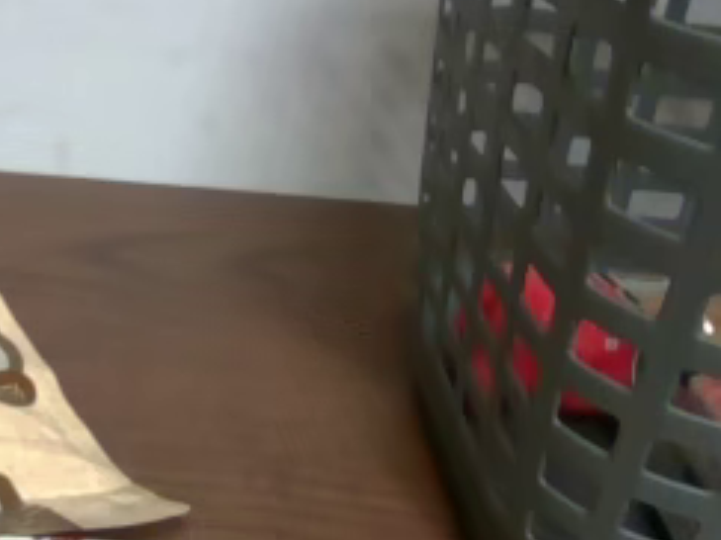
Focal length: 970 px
What's the range from the camera to the point at column 155, row 274? Measure in centimeters.
51.1 cm.
The point at column 155, row 274 from the point at column 547, row 431, distance? Measure in centimeters.
27.7 cm.
For this image, determine the depth of the point at column 669, row 54. Measure in centimeters.
22.4 cm.
What distance separates the point at column 669, row 387 from the point at column 606, row 152? Measure in centimeters.
6.0 cm.
The point at column 669, row 54 from the point at column 431, row 295, distance? Measure in centimeters.
20.7 cm.
What's the distance from my viewpoint to the point at column 606, row 152? Measure in centimeters.
24.8 cm.
Give me the range from the camera to the point at column 431, row 295. Measure in centimeters.
41.9 cm.
From the camera, how far is the point at column 547, row 431? Measure in centimeters.
29.1 cm.
